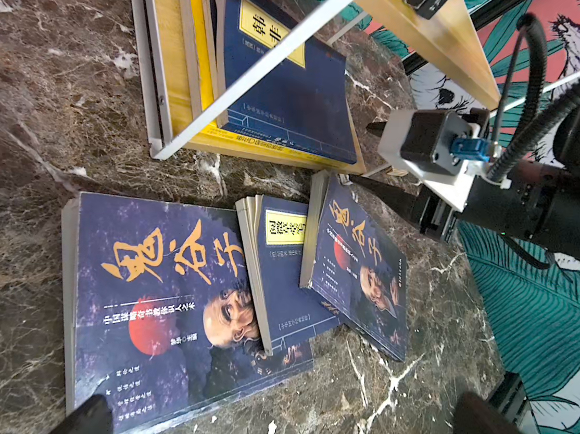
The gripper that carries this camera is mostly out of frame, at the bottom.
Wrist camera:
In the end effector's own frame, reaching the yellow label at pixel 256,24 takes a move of 1.7 cm left, 8.7 cm up and 30.8 cm forward.
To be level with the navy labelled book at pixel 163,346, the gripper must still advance 12.0 cm.
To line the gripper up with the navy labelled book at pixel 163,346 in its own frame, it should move 7.9 cm left and 10.2 cm down.
